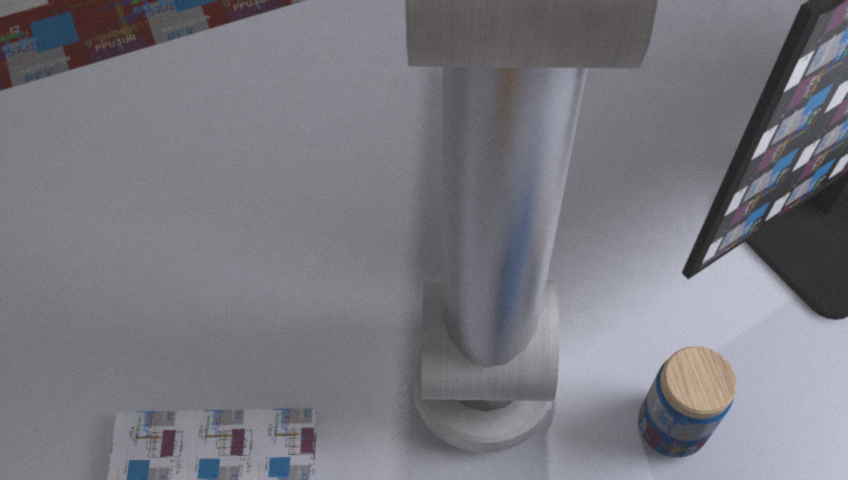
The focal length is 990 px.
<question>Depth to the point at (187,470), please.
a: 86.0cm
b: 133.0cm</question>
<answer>a</answer>
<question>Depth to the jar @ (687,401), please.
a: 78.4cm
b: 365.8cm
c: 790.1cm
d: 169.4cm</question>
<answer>a</answer>
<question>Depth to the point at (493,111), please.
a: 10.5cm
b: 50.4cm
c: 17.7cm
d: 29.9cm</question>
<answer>b</answer>
